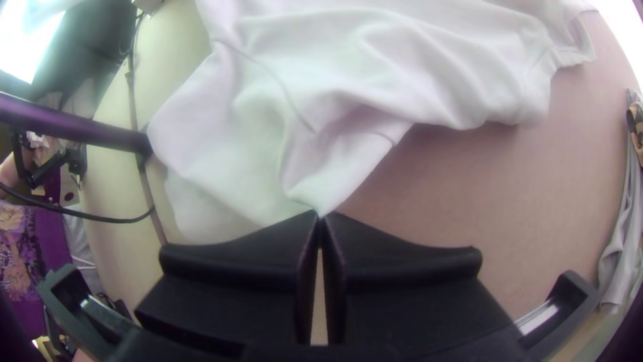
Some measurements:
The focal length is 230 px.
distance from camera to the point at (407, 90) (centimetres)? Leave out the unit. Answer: 12.6
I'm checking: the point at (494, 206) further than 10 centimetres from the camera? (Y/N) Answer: Y
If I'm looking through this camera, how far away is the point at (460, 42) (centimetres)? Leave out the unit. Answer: 12.8
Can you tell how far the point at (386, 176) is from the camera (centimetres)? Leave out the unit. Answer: 16.0
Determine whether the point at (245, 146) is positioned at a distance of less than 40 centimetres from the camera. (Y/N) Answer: Y
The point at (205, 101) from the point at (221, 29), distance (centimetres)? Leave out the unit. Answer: 6.8
